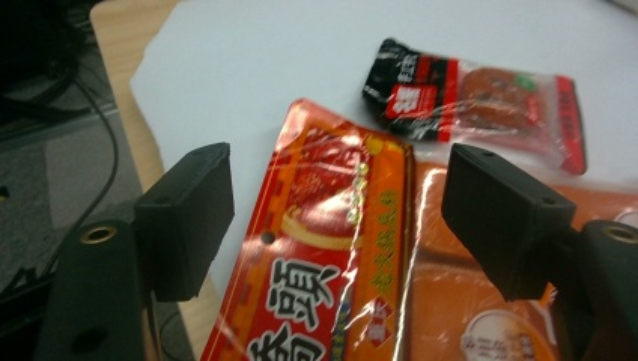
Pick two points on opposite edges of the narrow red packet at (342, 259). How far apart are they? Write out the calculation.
Physical span ≈ 8.3 cm
Edges: (248, 227), (402, 280)
Apparent span = sqrt((402 - 248)^2 + (280 - 227)^2) = 163 px
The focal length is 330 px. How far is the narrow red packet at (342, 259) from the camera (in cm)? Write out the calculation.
Depth = focal length * physical span / apparent span = 330 * 8.3 / 163 = 16.8 cm
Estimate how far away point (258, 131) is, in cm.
22.8
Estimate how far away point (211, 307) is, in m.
0.18
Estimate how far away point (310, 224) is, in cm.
17.7
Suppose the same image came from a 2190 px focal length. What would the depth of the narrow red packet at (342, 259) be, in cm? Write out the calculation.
Depth = focal length * physical span / apparent span = 2190 * 8.3 / 163 = 111.5 cm
